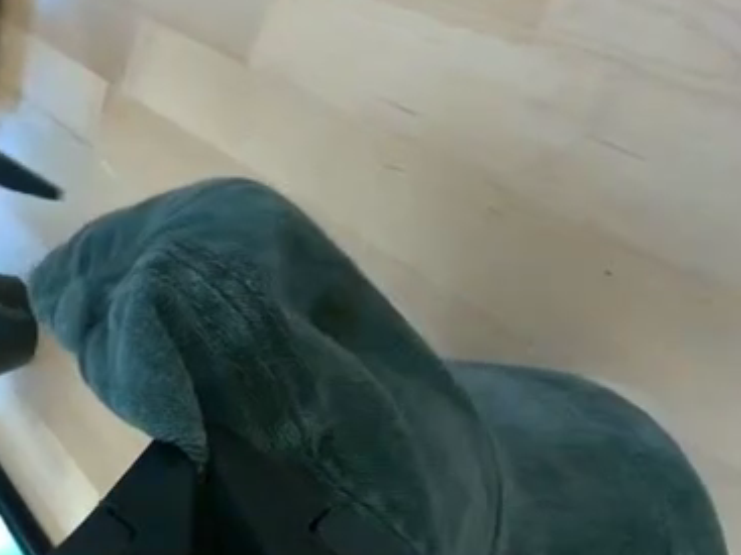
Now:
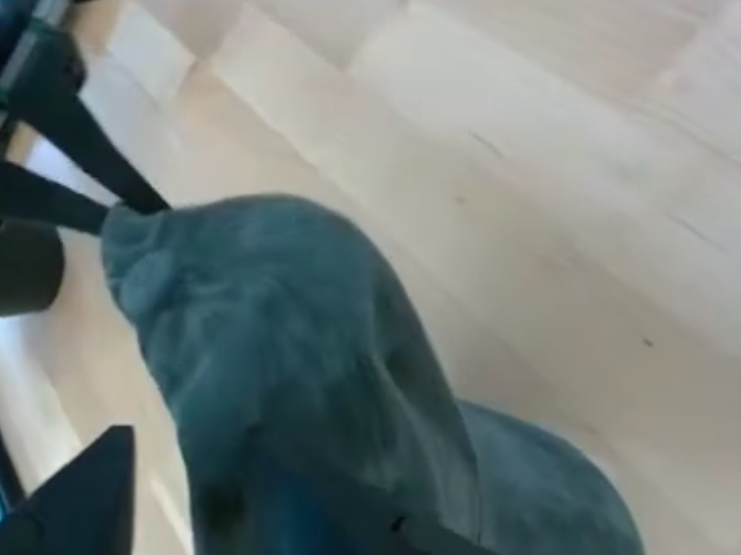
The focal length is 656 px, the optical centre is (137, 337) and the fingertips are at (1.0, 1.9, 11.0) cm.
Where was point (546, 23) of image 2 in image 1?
out of view
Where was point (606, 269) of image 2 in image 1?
[547, 206]
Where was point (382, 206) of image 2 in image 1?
[318, 192]
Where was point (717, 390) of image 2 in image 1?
[685, 306]
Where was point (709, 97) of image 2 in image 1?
[605, 12]
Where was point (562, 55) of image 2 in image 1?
[451, 2]
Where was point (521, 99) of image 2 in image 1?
[423, 55]
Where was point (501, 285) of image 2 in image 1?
[452, 245]
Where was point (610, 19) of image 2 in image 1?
out of view
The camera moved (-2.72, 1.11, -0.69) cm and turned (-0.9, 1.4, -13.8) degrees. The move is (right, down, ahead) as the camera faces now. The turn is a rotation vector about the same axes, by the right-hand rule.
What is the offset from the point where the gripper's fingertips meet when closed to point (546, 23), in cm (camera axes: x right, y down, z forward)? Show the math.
Same point in image 1: out of view, so can't triangulate
Estimated depth ≈ 26.6 cm
Right of the camera ≈ 16.8 cm
Down from the camera ≈ -12.9 cm
Offset = (right, down, depth) - fingertips = (16.8, -12.9, 26.6) - (1.0, 1.9, 11.0) = (15.8, -14.8, 15.6) cm
Between the fingers? no
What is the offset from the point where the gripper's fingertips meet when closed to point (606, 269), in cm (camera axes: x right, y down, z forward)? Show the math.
Same point in image 1: (547, 206)
Lens distortion: small
Corrected for the turn = (547, 206) rotated by (0.9, -1.4, 13.8) degrees = (546, 296)
Parallax in x = 546 - 606 = -60 px
Pixels from centre = 546 - 137 = 409 px
Depth = (focal length * move right - pixels from centre * move ahead) / parallax = (656 * (-2.72) - 409 * (-0.69)) / (-60) = (-1784.32 - (-282.21)) / (-60) = -1502.11 / (-60) = 25.0 cm
Right of the camera ≈ 18.1 cm
Down from the camera ≈ -2.6 cm
Offset = (right, down, depth) - fingertips = (18.1, -2.6, 25.0) - (1.0, 1.9, 11.0) = (17.1, -4.5, 14.0) cm
Between the fingers? no
